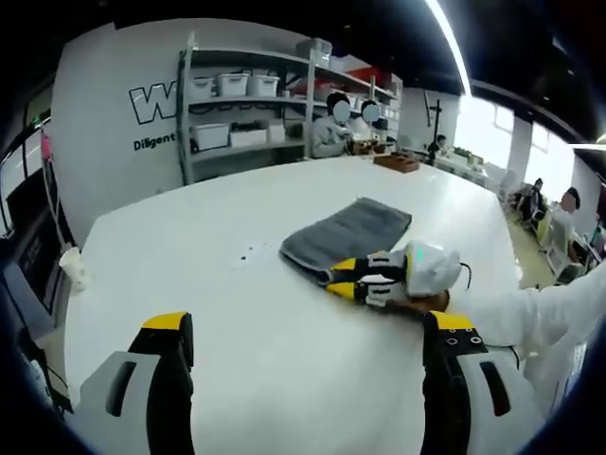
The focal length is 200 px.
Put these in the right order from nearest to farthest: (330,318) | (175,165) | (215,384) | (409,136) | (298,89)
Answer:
(215,384)
(330,318)
(175,165)
(298,89)
(409,136)

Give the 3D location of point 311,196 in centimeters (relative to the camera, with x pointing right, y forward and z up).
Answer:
(1.7, 69.8, 10.5)

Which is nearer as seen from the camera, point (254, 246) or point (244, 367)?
point (244, 367)

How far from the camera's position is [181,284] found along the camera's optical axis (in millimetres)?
311

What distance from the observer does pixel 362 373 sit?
0.20 meters

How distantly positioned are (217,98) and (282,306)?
193.6cm

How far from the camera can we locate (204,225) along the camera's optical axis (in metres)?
0.50

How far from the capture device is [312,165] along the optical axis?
43.32 inches

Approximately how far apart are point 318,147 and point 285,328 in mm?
1529

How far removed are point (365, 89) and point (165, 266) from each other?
14.480 feet

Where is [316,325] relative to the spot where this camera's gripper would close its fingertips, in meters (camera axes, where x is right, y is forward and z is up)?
(0.017, 0.149, -0.096)

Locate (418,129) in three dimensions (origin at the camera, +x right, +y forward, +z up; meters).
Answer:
(3.211, 4.625, 2.791)

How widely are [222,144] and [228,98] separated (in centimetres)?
58.2

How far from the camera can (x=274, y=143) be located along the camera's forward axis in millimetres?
2200

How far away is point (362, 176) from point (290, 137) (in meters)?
2.11

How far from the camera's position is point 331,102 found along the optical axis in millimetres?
1592

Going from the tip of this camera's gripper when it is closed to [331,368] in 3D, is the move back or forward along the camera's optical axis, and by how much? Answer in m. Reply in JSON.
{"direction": "forward", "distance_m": 0.089}

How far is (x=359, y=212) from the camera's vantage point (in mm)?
531

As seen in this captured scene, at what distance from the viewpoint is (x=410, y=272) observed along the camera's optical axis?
0.749ft

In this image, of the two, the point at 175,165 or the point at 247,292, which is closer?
the point at 247,292

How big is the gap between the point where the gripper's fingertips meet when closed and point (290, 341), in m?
0.17

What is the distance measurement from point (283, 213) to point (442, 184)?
110.0 centimetres

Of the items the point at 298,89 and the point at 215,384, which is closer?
the point at 215,384

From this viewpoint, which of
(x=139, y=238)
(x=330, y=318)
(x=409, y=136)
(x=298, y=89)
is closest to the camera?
(x=330, y=318)

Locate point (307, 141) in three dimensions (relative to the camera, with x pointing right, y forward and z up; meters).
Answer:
(0.001, 1.649, 0.743)

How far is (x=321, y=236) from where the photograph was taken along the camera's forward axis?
1.395 ft

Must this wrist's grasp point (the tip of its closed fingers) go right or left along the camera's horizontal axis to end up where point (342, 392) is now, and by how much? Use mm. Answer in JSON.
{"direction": "right", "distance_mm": 46}
